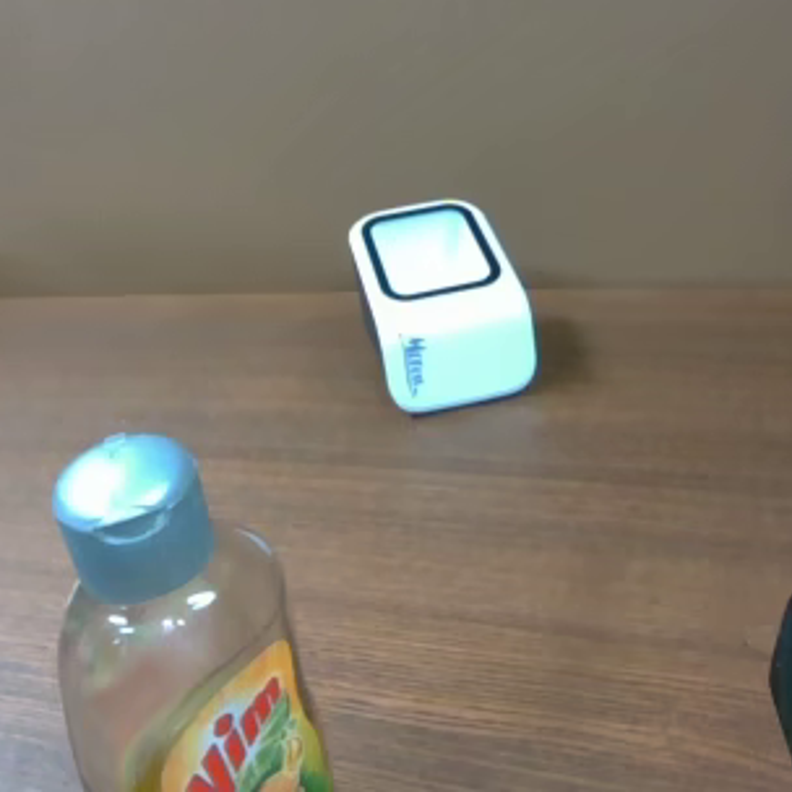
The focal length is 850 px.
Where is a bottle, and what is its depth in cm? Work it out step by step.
Position in the image: (186, 702)
Opposite edges: (60, 653), (283, 598)
Size in the image = sqrt((283 - 60)^2 + (653 - 598)^2) = 230 px
True size ≈ 5.2 cm
Depth = focal length * true size / size in the image = 850 * 5.2 / 230 = 19.2 cm
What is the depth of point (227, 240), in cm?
69.2
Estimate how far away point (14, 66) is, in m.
0.67
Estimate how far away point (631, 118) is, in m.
0.56
